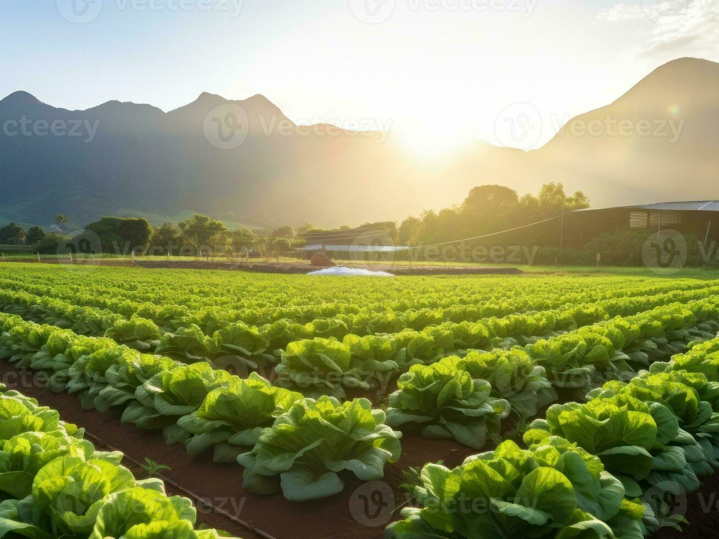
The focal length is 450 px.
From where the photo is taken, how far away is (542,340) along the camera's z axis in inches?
261

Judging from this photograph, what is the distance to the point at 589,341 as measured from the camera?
681 centimetres

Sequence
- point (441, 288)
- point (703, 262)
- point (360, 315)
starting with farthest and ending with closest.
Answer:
point (703, 262)
point (441, 288)
point (360, 315)

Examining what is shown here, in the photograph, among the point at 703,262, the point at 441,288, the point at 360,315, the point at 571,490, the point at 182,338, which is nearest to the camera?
the point at 571,490

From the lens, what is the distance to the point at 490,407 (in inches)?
181

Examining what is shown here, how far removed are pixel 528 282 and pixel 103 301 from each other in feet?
69.9

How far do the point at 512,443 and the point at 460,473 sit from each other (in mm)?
375

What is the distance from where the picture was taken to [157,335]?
868 centimetres

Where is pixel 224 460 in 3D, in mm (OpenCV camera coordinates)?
(-1254, 1770, 4132)

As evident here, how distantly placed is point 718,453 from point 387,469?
2.87m

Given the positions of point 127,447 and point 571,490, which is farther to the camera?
point 127,447

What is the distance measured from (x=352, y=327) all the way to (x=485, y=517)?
6278 millimetres

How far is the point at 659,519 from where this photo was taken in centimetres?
338

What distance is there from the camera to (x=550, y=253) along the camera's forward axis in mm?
55820

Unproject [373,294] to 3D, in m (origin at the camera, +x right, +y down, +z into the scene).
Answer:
(0.51, 0.98, 17.52)

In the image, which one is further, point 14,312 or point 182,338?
point 14,312

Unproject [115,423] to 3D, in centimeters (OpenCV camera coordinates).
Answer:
(-298, 188, 537)

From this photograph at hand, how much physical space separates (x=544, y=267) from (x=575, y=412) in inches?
2099

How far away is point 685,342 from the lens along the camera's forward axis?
9.63 meters

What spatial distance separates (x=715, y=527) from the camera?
375cm

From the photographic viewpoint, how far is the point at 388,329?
30.3ft

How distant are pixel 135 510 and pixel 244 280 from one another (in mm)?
25983
